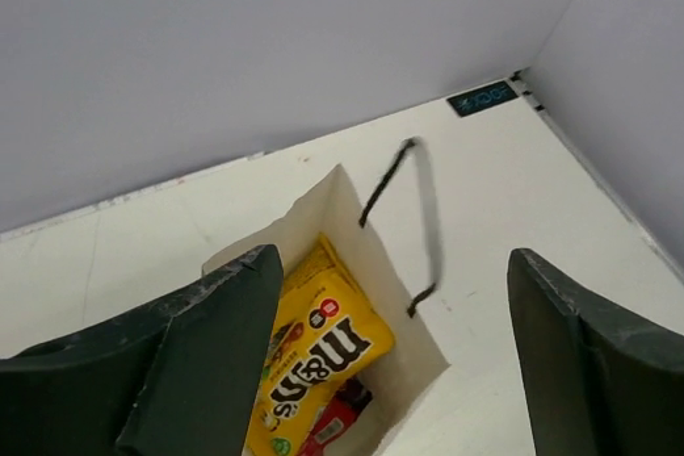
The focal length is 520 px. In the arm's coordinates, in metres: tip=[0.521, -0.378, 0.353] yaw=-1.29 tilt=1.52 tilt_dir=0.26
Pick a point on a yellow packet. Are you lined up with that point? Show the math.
Yellow packet: pixel (331, 334)
Going straight down, the gripper lands at: (299, 437)
Offset right in the image ≈ 0.006 m
Offset up in the image ≈ 0.047 m
Image right, in the arm's axes = (cos(yaw), sin(yaw)) = (cos(-1.29), sin(-1.29)) = (0.277, -0.961)
Image up, in the arm's axes = (-sin(yaw), cos(yaw)) = (0.961, 0.277)
Move = offset right × image right + offset up × image up = 0.006 × (0.277, -0.961) + 0.047 × (0.961, 0.277) = (0.047, 0.007) m
New position = tip + move = (0.521, -0.378) + (0.047, 0.007) = (0.568, -0.371) m
Distance to move = √(0.047² + 0.007²) = 0.048 m
Lined up (within 0.02 m)? 0.048 ≥ 0.02, so no
